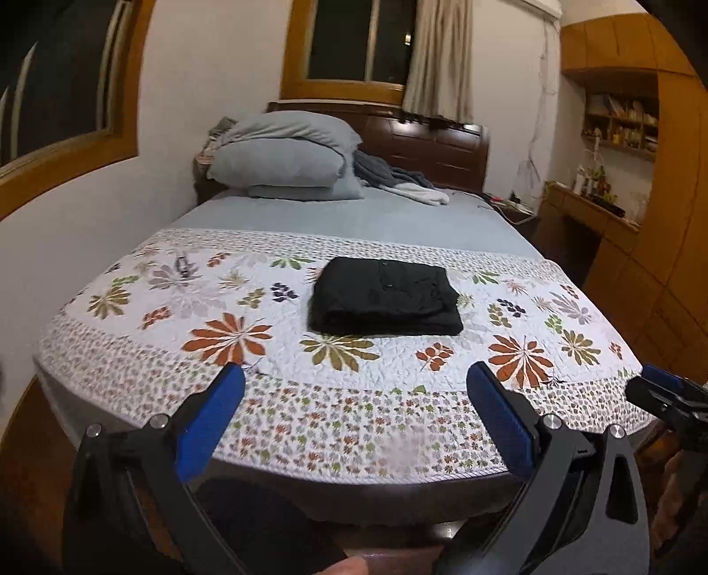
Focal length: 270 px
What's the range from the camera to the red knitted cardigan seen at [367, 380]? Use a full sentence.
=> I don't see any red knitted cardigan in this image.
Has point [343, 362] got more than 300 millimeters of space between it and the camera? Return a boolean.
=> True
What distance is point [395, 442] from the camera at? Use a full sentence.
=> From the lens, point [395, 442] is about 360 millimeters away.
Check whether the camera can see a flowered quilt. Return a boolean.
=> True
